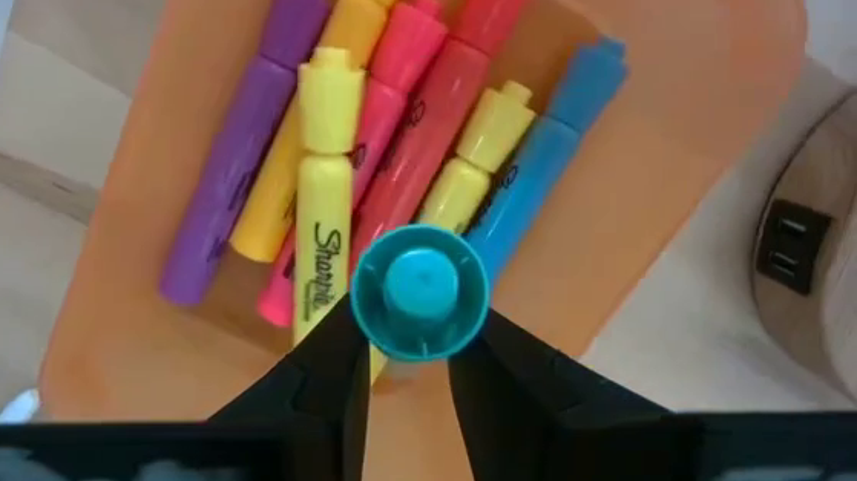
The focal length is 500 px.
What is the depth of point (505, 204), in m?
0.165
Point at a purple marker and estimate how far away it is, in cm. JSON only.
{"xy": [301, 8], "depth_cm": 14.7}
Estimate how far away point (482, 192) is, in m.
0.165
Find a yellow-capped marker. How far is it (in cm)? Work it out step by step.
Pixel: (502, 118)
Endpoints: (457, 146), (497, 168)
Size in pixels = √((497 - 457)² + (168 - 146)²) = 46 px
True size ≈ 1.5 cm
Depth = focal length × true size / size in pixels = 500 × 1.5 / 46 = 16.3 cm
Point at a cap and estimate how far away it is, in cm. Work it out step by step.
Pixel: (420, 287)
Endpoints: (365, 335), (475, 253)
Size in pixels = √((475 - 365)² + (335 - 253)²) = 137 px
True size ≈ 2.1 cm
Depth = focal length × true size / size in pixels = 500 × 2.1 / 137 = 7.7 cm
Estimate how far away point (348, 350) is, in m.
0.077
